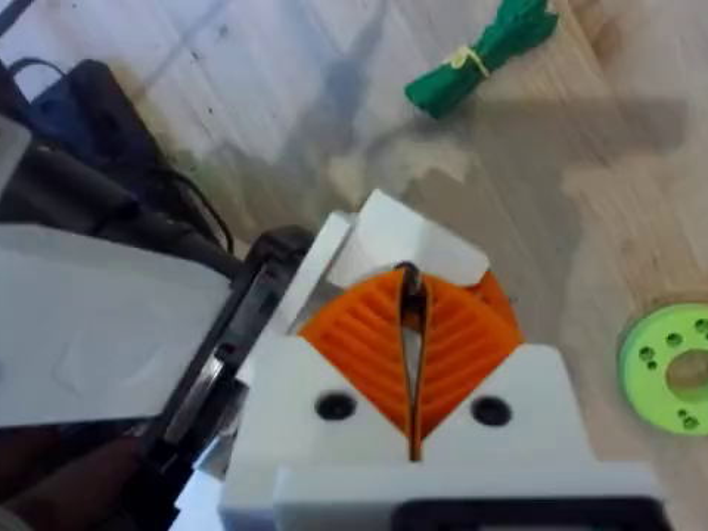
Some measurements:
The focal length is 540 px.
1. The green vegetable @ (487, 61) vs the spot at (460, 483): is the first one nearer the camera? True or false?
false
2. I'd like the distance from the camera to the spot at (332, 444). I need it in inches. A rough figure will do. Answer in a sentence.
The distance between the lens and the spot at (332, 444) is 4 in.
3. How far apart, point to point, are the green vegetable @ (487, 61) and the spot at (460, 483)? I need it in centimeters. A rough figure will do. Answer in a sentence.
The estimated distance from the spot at (460, 483) to the green vegetable @ (487, 61) is 29 cm.
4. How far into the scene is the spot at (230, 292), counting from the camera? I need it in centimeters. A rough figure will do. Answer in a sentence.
The distance between the lens and the spot at (230, 292) is 20 cm.
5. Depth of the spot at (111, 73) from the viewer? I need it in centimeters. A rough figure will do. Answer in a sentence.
Looking through the camera, the spot at (111, 73) is about 39 cm away.
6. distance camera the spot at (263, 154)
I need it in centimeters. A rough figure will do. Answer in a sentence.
The z-distance from the camera to the spot at (263, 154) is 39 cm.
